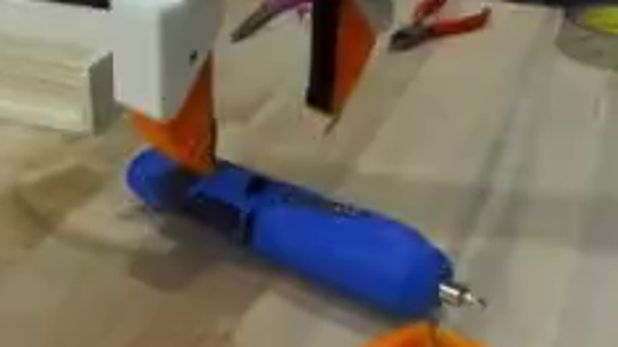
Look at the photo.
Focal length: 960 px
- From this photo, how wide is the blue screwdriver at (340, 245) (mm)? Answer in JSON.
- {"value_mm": 43}
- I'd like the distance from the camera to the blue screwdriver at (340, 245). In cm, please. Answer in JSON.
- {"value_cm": 47.9}
